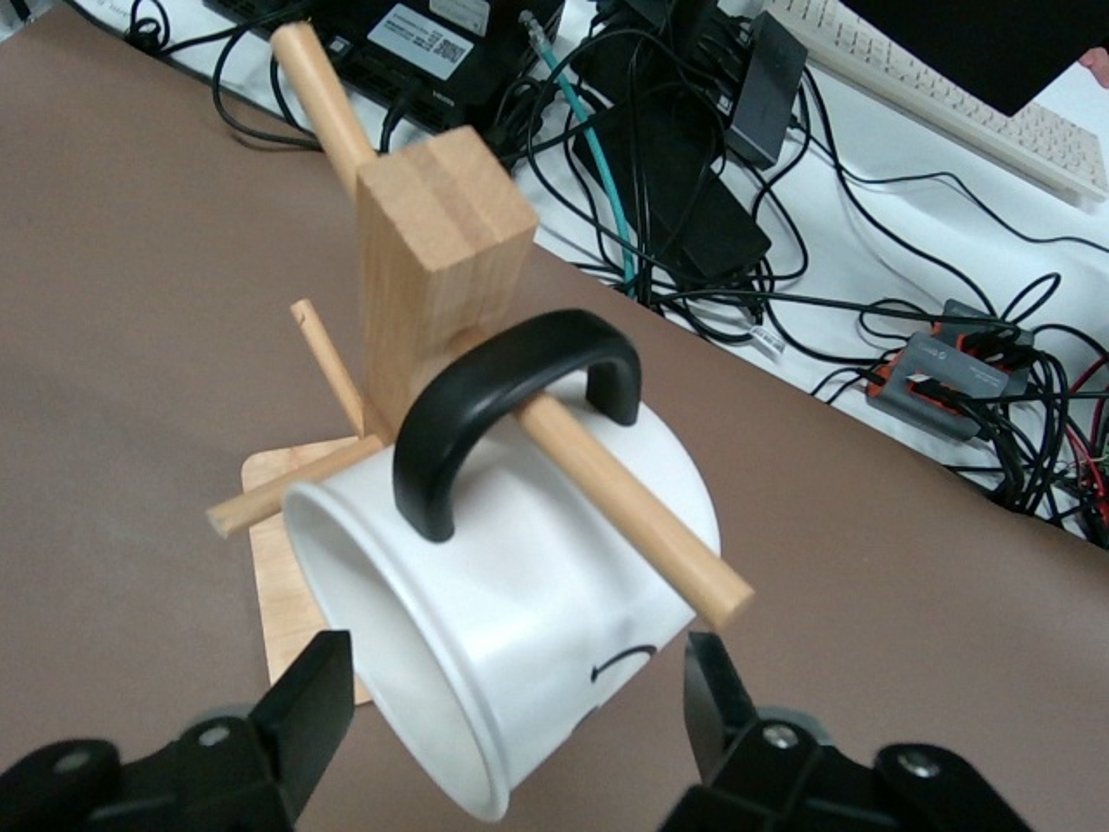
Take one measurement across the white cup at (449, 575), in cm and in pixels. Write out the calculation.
Real size ≈ 8.1 cm
Endpoints: (347, 468), (584, 716)
Size in pixels = √((584 − 347)² + (716 − 468)²) = 343 px
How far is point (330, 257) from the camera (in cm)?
49.6
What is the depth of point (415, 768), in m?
0.386
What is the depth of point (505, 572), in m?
0.145
